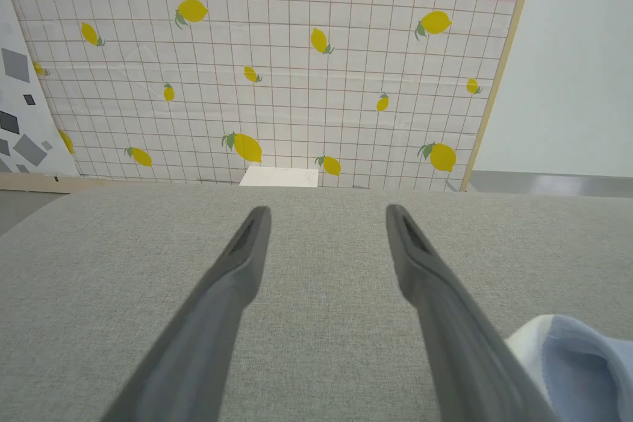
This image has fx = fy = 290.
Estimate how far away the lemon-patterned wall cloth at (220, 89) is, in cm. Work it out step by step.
True span ≈ 124.1 cm
Endpoints: (44, 89), (490, 89)
Span in pixels = 490 - 44 = 446 px
Depth = focal length * true span / span in pixels = 290 * 124.1 / 446 = 80.7 cm
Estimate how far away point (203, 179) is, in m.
0.953
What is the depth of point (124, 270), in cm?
25.2
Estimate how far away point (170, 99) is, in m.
0.816
